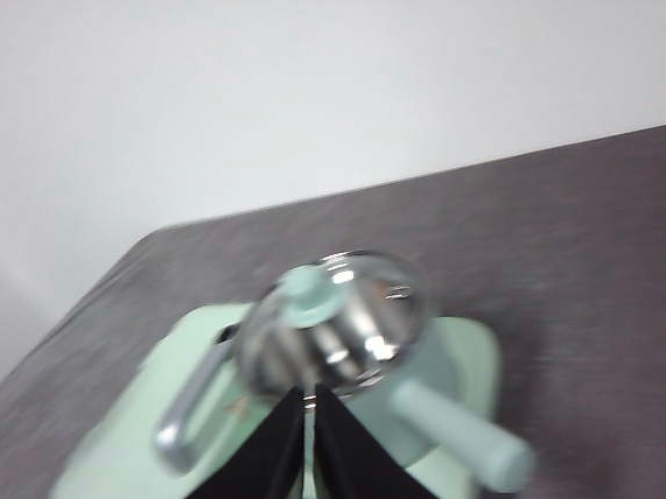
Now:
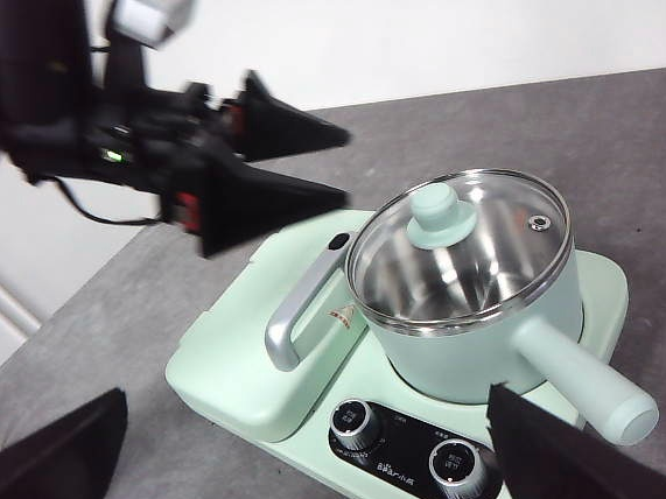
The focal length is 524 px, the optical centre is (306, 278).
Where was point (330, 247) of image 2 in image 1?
[219, 341]
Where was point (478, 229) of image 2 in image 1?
[349, 305]
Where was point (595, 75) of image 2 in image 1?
[444, 170]
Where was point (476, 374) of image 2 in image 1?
hidden
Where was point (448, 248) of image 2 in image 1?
[326, 328]
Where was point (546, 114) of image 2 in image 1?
[409, 206]
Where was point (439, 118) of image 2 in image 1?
[318, 216]
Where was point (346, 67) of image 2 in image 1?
[230, 178]
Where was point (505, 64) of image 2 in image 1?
[369, 167]
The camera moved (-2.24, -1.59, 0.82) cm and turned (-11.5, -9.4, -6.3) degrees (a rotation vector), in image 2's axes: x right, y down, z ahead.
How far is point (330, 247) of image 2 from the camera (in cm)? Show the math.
In image 1: (219, 341)
Lens distortion: small
Corrected for the turn = (219, 341) rotated by (11.5, 9.4, 6.3) degrees = (305, 230)
Disparity in x = 305 - 330 = -25 px
Pixels from centre = 305 - 306 = -1 px
Depth = (focal length × move right - pixels from centre × move ahead) / disparity = (524 × (-2.24) - (-1) × 0.82) / (-25) = (-1173.76 - (-0.82)) / (-25) = -1172.94 / (-25) = 46.9 cm
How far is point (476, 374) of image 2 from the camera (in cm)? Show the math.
In image 1: hidden, so can't triangulate
Depth by eye ≈ 35.1 cm
